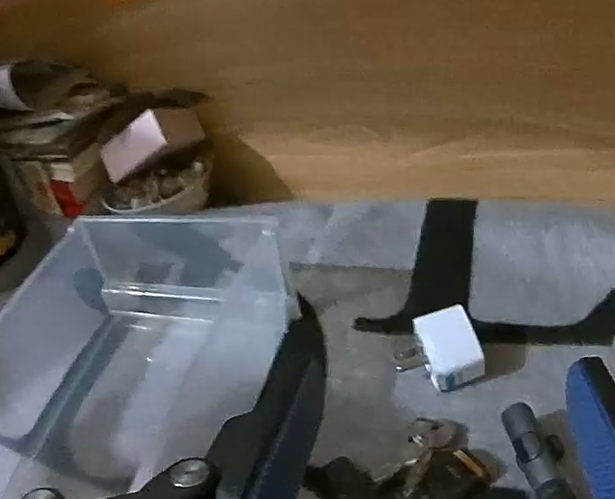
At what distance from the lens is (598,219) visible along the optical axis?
1.142ft

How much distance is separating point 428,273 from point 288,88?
0.21 meters

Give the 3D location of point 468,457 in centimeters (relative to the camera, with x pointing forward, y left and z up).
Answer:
(23.7, -7.3, -10.2)

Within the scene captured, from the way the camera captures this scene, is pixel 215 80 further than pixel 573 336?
Yes

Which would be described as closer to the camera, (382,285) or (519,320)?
(519,320)

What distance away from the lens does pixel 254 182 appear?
52.0 cm

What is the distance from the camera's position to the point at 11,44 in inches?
20.40

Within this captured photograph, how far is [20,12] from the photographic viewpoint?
1.610 feet

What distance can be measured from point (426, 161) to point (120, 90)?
30.7 centimetres

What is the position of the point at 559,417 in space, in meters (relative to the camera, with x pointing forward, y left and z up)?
(0.250, -0.129, -0.091)

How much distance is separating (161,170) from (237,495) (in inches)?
16.75

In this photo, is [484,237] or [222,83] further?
[222,83]

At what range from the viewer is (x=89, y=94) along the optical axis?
0.47 m

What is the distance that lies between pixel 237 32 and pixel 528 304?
1.071ft

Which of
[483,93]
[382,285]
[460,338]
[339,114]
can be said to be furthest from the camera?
[339,114]

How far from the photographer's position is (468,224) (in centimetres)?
39.6

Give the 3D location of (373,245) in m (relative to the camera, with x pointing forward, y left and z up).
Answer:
(0.404, -0.050, 0.003)

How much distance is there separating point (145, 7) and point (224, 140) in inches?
5.94

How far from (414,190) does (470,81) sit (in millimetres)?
114

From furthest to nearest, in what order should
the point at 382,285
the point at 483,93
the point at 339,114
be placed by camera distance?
1. the point at 339,114
2. the point at 483,93
3. the point at 382,285

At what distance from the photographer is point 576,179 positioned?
415mm

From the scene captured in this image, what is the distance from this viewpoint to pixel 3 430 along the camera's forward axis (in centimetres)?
31.5

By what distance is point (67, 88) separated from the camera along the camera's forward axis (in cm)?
48.0
